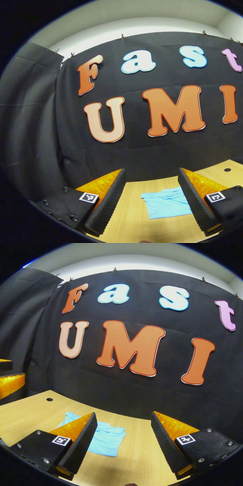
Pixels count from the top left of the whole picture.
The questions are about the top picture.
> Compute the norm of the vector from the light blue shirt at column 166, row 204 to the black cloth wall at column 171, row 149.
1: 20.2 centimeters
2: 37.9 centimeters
2
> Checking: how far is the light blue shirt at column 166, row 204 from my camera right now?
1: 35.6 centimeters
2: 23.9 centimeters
1
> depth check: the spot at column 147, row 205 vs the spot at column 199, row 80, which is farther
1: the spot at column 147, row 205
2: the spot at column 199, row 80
2
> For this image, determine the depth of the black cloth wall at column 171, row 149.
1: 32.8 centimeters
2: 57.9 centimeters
2
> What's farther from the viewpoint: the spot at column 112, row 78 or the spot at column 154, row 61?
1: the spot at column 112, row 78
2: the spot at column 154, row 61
1
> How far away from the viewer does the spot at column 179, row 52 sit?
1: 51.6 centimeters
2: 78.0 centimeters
1
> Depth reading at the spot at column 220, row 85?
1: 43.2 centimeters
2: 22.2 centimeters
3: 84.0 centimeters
1
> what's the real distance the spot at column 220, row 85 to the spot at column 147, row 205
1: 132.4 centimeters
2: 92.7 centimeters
2
